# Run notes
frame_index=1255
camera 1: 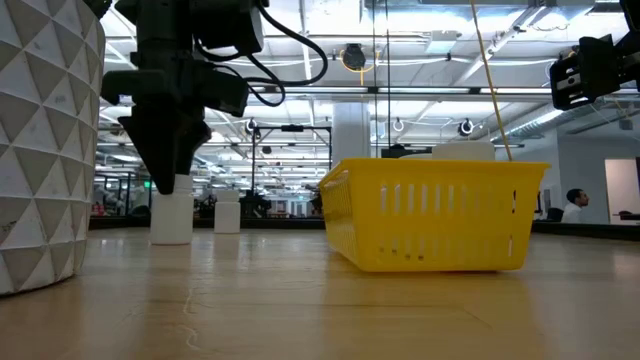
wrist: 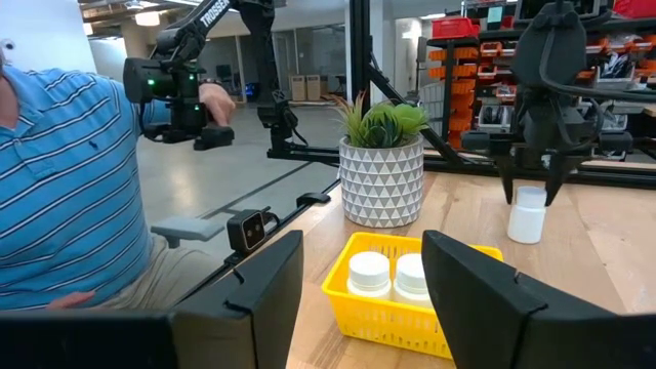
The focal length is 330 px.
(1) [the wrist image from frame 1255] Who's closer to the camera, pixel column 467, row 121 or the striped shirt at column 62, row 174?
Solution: the striped shirt at column 62, row 174
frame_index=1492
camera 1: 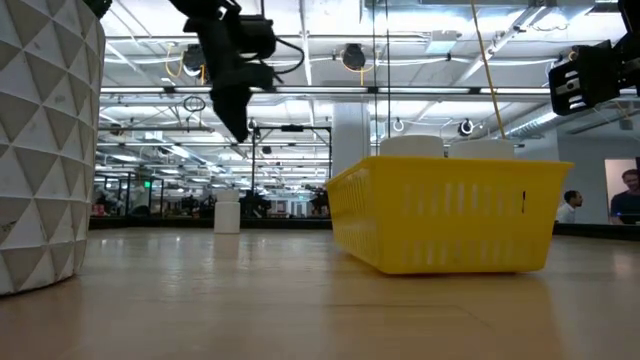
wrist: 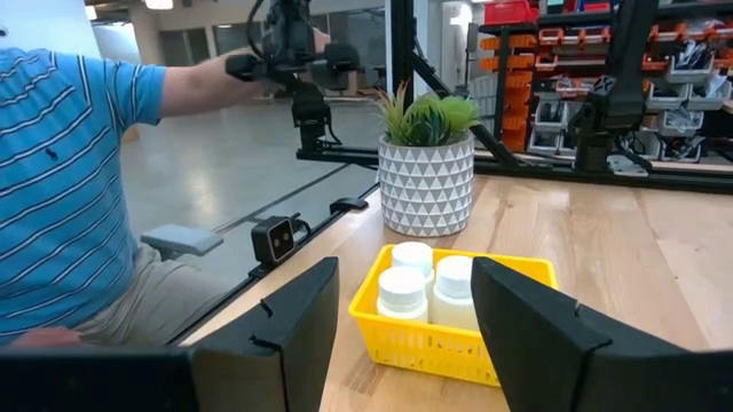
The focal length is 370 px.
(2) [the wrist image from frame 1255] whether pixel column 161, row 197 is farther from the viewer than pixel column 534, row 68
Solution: yep
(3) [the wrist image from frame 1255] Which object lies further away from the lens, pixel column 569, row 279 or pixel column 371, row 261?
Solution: pixel column 569, row 279
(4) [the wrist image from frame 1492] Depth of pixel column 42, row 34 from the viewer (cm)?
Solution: 337.0cm
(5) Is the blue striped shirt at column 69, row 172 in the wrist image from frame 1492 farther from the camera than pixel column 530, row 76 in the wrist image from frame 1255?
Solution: yep
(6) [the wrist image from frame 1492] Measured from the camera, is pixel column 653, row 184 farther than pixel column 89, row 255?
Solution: yep
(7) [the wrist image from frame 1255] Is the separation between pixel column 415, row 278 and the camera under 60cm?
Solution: yep
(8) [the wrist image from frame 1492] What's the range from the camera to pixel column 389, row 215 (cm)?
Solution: 52.2cm
